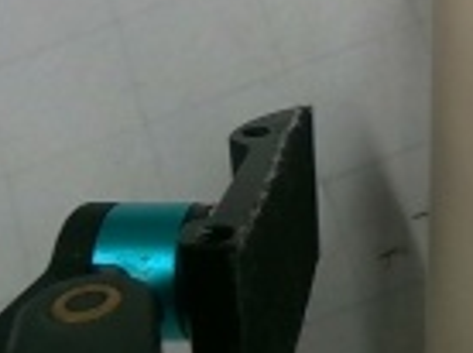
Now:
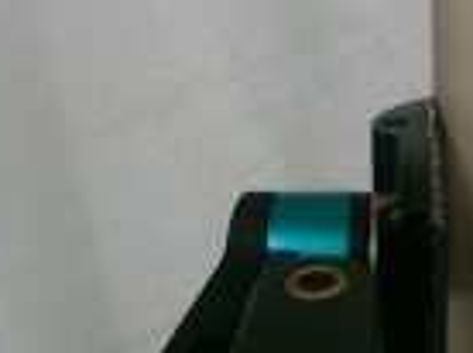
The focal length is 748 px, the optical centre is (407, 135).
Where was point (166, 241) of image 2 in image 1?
[161, 70]
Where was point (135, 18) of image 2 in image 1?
out of view
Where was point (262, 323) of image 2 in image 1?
on the gripper
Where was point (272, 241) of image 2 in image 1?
on the gripper
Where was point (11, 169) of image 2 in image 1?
out of view
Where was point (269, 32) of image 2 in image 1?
out of view
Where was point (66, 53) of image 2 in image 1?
out of view
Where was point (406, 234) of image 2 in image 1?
on the gripper
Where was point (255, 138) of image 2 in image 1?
out of view
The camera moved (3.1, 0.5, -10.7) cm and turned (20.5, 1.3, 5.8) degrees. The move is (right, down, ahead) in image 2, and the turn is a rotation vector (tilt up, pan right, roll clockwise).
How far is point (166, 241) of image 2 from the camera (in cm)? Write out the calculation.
In image 1: (161, 70)
Lens distortion: small
With the camera's turn undone = (161, 70) rotated by (-20.5, -1.3, -5.8) degrees = (140, 371)
Disparity in y = 371 - 241 = 130 px
Pixels from centre = 371 - 135 = 236 px
Depth = (focal length * move down - pixels from centre * move ahead) / disparity = (748 * 0.5 - 236 * (-10.7)) / 130 = (374 - (-2525.2)) / 130 = 2899.2 / 130 = 22.3 cm
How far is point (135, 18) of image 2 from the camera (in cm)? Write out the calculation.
In image 1: out of view, so can't triangulate
Depth ~ 28.3 cm
